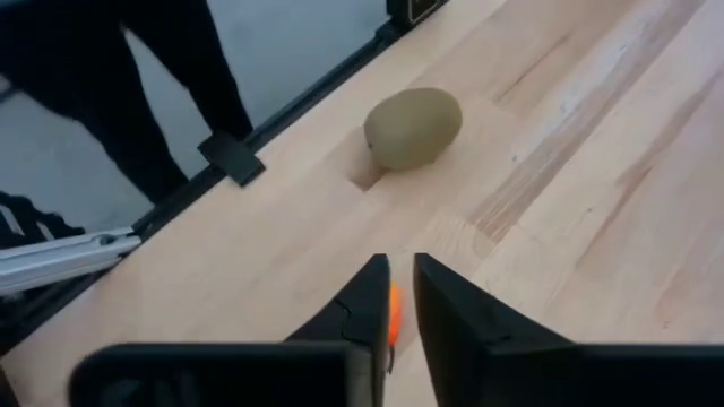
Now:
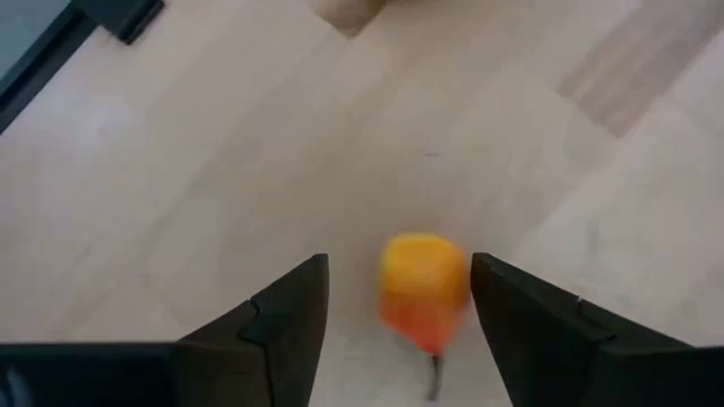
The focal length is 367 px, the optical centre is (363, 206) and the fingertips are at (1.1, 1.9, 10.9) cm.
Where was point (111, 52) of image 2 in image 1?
[232, 190]
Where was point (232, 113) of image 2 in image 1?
[297, 228]
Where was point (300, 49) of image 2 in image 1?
[337, 196]
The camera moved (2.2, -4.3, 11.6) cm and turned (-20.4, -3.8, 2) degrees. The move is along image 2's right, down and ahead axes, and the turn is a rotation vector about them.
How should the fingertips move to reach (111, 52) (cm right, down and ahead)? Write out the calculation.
In image 1: (232, 190)
Lens distortion: small
With the camera's turn undone = (232, 190) rotated by (20.4, 3.8, -2) degrees = (247, 58)
Shift in x = 247 − 111 = 136 px
Pixels from centre = 247 − 363 = -116 px
Depth = (focal length × move right − pixels from centre × move ahead) ÷ shift = (367 × 2.2 − (-116) × 11.6) ÷ 136 = (807.4 − (-1345.6)) ÷ 136 = 2153 ÷ 136 = 15.8 cm
Right of the camera ≈ -11.0 cm
Down from the camera ≈ -6.8 cm
Offset = (right, down, depth) − fingertips = (-11.0, -6.8, 15.8) − (1.1, 1.9, 10.9) = (-12.1, -8.7, 4.9) cm
Would closing now pinch that exact spot? no
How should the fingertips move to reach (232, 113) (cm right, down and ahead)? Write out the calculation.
In image 1: (297, 228)
Lens distortion: small
With the camera's turn undone = (297, 228) rotated by (20.4, 3.8, -2) degrees = (318, 96)
Shift in x = 318 − 232 = 86 px
Pixels from centre = 318 − 363 = -45 px
Depth = (focal length × move right − pixels from centre × move ahead) ÷ shift = (367 × 2.2 − (-45) × 11.6) ÷ 86 = (807.4 − (-522)) ÷ 86 = 1329.4 ÷ 86 = 15.5 cm
Right of the camera = (x − centre x) × depth ÷ focal length = (232 − 363) × 15.5 ÷ 367 = -5.5 cm
Down from the camera = (y − centre y) × depth ÷ focal length = (113 − 206) × 15.5 ÷ 367 = -3.9 cm
Offset = (right, down, depth) − fingertips = (-5.5, -3.9, 15.5) − (1.1, 1.9, 10.9) = (-6.6, -5.8, 4.6) cm
Would closing now pinch that exact spot? no
